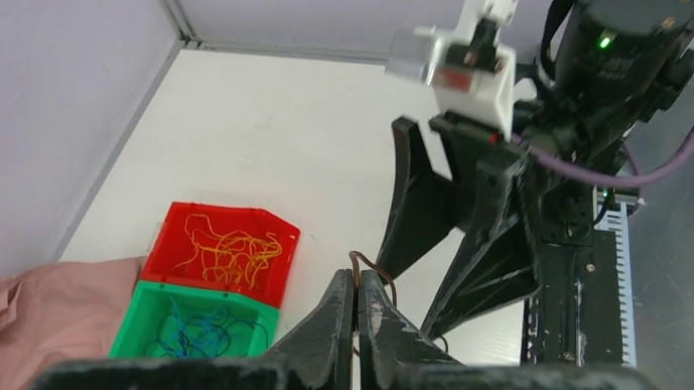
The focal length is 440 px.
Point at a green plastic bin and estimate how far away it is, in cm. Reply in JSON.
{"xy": [229, 311], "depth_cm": 58.5}
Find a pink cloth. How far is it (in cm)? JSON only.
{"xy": [51, 320], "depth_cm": 62.2}
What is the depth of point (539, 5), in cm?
73.4
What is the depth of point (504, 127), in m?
0.24
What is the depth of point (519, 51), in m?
0.82
